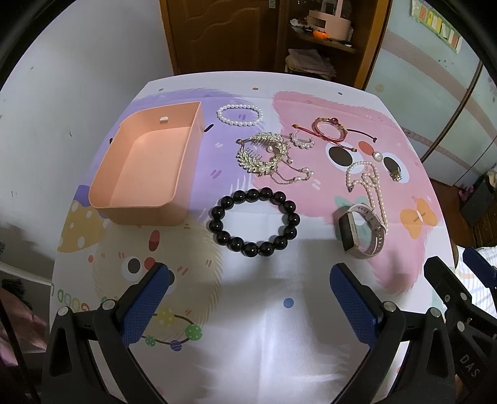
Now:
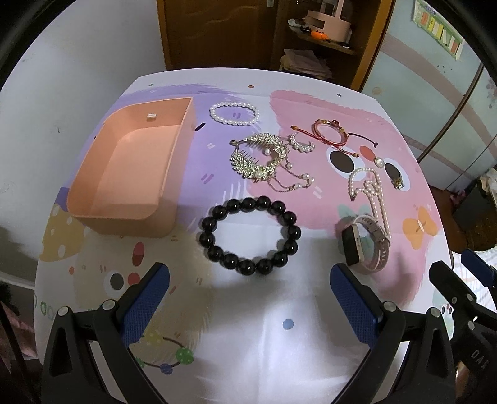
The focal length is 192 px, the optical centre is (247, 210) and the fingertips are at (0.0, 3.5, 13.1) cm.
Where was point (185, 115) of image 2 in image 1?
[195, 118]
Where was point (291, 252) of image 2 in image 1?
[291, 237]
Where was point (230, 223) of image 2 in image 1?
[237, 212]
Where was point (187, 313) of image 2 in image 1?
[197, 292]
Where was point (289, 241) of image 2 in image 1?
[288, 227]
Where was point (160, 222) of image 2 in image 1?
[175, 212]
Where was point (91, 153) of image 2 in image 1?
[109, 153]
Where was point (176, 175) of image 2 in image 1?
[188, 171]
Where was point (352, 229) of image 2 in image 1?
[347, 216]
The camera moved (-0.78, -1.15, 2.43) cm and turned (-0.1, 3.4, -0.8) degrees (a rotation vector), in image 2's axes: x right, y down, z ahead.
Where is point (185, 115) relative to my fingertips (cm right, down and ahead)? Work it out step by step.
In image 1: (195, 118)
Lens distortion: too large to triangulate
Estimated depth ~ 19.7 cm
Right of the camera ~ -7.2 cm
Down from the camera ~ -11.2 cm
Offset = (right, down, depth) - fingertips = (-7.2, -11.2, 19.7) - (0.0, 3.5, 13.1) = (-7.2, -14.7, 6.6) cm
Would closing now pinch that exact spot? no
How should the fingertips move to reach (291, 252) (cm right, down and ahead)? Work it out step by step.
In image 1: (291, 237)
Lens distortion: too large to triangulate
Estimated depth ~ 17.5 cm
Right of the camera ~ 4.2 cm
Down from the camera ~ 3.9 cm
Offset = (right, down, depth) - fingertips = (4.2, 3.9, 17.5) - (0.0, 3.5, 13.1) = (4.2, 0.4, 4.4) cm
Would closing now pinch that exact spot? no
